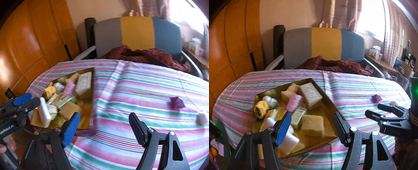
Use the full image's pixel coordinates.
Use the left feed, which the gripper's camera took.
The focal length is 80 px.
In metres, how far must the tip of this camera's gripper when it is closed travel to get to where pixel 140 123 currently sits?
0.063

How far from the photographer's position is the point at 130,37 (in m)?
0.732

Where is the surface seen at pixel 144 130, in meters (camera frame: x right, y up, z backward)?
(0.043, -0.041, -0.071)

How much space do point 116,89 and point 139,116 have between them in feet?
0.449

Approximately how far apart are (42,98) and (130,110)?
1.002 feet

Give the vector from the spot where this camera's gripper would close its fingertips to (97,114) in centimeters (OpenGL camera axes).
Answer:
(-2.2, -3.5, -11.6)

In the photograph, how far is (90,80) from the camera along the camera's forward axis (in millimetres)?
296

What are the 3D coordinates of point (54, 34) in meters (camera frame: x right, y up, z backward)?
(-0.732, 0.841, -0.775)

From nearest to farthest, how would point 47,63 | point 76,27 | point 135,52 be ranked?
point 135,52, point 47,63, point 76,27

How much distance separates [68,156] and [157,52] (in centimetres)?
71.6

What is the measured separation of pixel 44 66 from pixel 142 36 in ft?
4.097

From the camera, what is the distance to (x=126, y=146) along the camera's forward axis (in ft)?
0.521

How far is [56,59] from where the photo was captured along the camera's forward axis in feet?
3.140

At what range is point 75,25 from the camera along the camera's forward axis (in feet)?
3.376

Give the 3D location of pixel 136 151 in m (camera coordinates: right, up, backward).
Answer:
(0.078, -0.145, -0.143)

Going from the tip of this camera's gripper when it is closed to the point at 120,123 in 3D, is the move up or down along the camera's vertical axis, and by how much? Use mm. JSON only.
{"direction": "down", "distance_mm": 51}

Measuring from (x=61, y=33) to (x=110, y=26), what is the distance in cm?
77.6

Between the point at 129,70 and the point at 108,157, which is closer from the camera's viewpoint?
the point at 108,157

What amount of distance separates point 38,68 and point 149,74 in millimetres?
1133

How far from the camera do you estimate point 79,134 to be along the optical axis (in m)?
0.181

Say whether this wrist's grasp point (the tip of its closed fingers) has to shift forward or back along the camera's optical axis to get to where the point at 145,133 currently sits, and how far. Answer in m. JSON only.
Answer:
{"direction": "back", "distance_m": 0.064}

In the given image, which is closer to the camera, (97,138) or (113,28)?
(97,138)

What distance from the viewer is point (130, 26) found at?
0.649 meters

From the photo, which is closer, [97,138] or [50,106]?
[97,138]

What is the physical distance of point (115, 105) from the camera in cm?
25.2

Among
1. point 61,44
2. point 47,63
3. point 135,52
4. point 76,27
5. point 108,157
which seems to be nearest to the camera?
point 108,157

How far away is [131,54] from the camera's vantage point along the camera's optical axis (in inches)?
20.79
